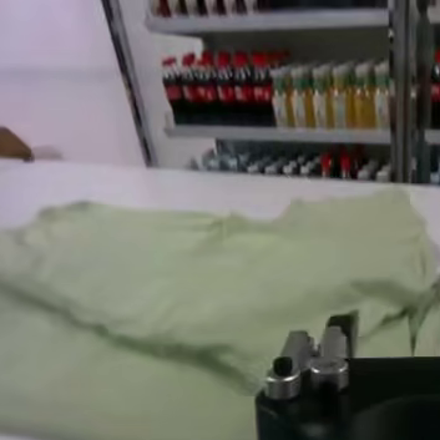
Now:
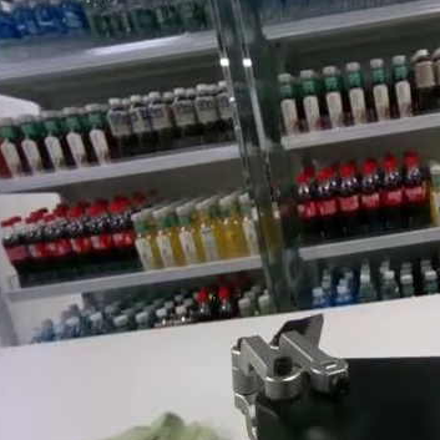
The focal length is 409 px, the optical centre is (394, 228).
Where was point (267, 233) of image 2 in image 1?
[400, 110]
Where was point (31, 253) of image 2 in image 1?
[184, 94]
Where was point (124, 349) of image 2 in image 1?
[308, 192]
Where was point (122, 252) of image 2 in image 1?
[260, 106]
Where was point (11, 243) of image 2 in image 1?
[169, 82]
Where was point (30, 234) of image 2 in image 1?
[184, 77]
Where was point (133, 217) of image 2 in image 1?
[273, 73]
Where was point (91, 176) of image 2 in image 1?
[238, 26]
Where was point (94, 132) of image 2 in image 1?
out of view
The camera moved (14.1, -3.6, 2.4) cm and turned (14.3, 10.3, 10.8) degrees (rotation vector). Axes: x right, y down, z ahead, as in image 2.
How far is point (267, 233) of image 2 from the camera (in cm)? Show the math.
Same point in image 1: (400, 110)
Lens distortion: small
Corrected for the turn = (400, 110) rotated by (-14.3, -10.3, -10.8) degrees = (315, 222)
Parallax in x = 315 - 267 = 48 px
Pixels from centre = 315 - 394 = -79 px
Depth = (focal length · move right - pixels from centre · move ahead) / parallax = (409 · 14.1 - (-79) · 2.4) / 48 = (5766.9 - (-189.6)) / 48 = 5956.5 / 48 = 124.1 cm
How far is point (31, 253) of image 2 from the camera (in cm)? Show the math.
Same point in image 1: (184, 94)
Lens distortion: too large to triangulate
Depth ≈ 133.2 cm
